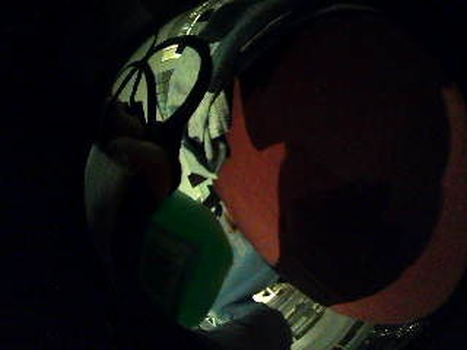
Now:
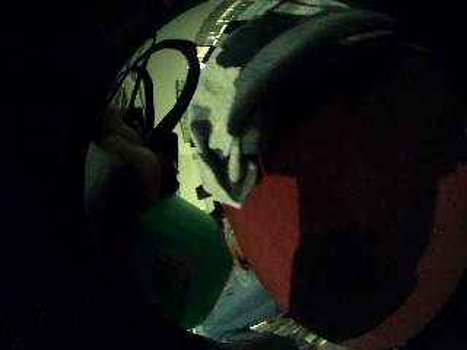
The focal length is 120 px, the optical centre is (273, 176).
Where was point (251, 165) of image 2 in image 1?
[221, 144]
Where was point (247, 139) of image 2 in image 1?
[212, 125]
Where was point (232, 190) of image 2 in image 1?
[210, 166]
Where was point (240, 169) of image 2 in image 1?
[212, 149]
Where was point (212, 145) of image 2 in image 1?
[191, 134]
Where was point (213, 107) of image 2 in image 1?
hidden
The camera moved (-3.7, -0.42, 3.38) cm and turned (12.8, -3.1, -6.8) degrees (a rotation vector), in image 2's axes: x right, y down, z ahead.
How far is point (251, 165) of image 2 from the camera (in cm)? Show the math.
Same point in image 1: (221, 144)
Lens distortion: too large to triangulate
Estimated depth ≈ 13.1 cm
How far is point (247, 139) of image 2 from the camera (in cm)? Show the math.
Same point in image 1: (212, 125)
Lens distortion: too large to triangulate
Estimated depth ≈ 10.2 cm
